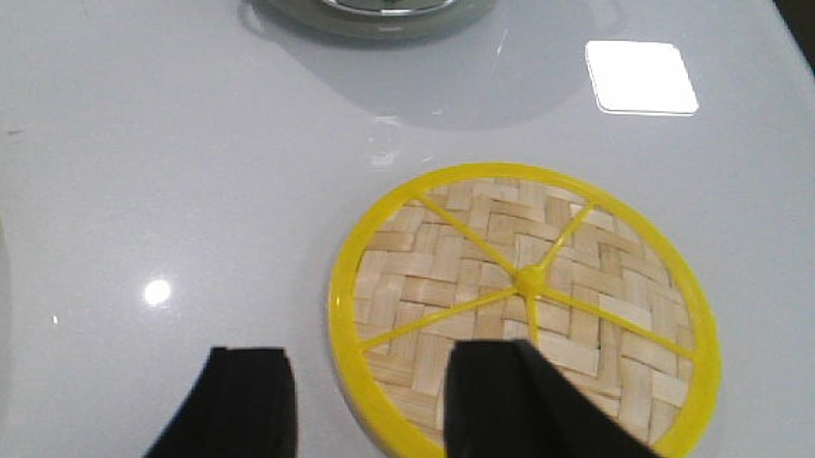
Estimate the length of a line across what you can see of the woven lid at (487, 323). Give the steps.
Real size: about 21.7 cm
Endpoints: (334, 345), (701, 293)
Size in the image = sqrt((701 - 334)^2 + (345 - 293)^2) = 371 px
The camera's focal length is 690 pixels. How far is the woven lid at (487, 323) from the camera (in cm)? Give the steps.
Depth = focal length * real size / size in the image = 690 * 21.7 / 371 = 40.4 cm
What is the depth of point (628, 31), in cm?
58.3
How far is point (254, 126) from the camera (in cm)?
50.2
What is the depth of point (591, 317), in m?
0.379
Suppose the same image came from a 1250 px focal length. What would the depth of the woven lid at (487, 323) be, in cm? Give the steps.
Depth = focal length * real size / size in the image = 1250 * 21.7 / 371 = 73.1 cm
